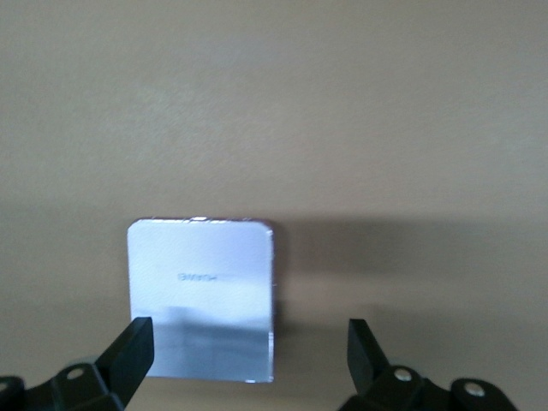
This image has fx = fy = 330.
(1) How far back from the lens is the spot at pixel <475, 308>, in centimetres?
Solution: 18.0 cm
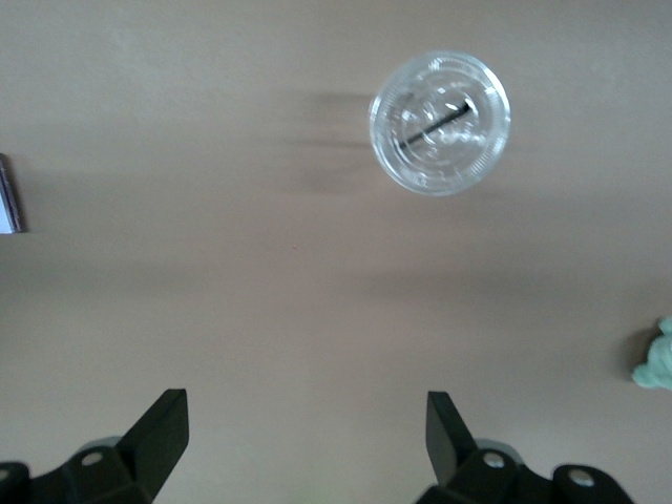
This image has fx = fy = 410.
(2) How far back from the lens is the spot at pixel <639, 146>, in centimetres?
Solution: 43.3 cm
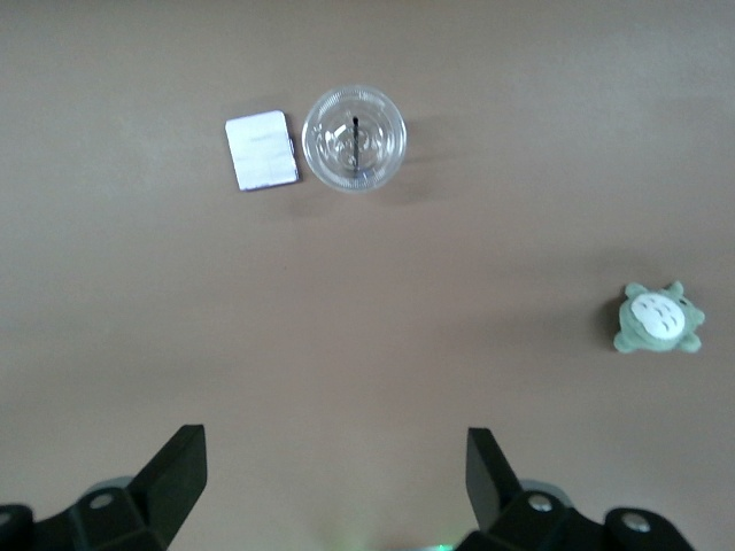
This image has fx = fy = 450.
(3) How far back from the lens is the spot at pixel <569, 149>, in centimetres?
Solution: 56.0 cm
